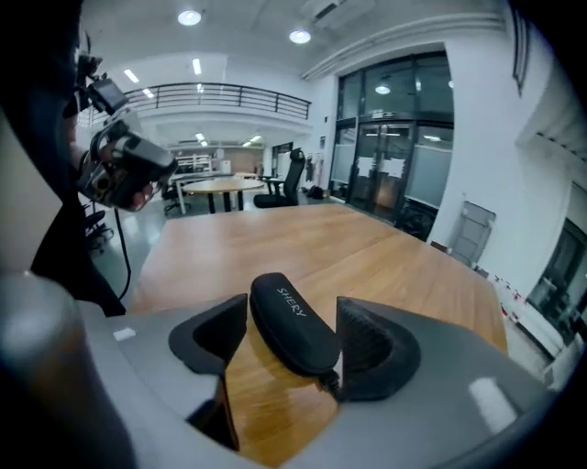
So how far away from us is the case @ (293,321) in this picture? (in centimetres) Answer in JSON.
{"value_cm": 14.1}
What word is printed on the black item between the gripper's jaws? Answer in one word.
SHERY
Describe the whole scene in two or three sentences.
A gripper reaches over a wooden table in a bright indoor workspace, with a black item between its jaws. Someone on the left is holding a dark device with a cable. Behind the table are another table, a black office chair, glass doors and an upper level with a railing.
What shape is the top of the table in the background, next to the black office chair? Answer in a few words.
Rounded
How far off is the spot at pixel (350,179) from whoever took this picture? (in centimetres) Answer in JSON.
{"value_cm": 370.3}
